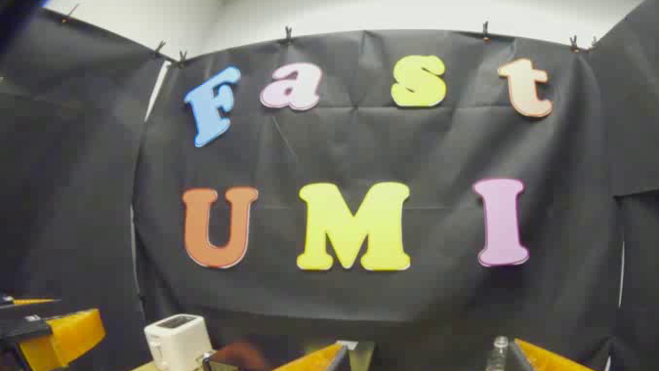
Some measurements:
camera depth of the spot at (539, 280): 77 centimeters.
the spot at (616, 268) depth: 68 centimeters.
the spot at (495, 203) camera distance: 85 centimeters.
the spot at (541, 304) camera range: 75 centimeters.
the spot at (216, 253) z-depth: 106 centimeters.
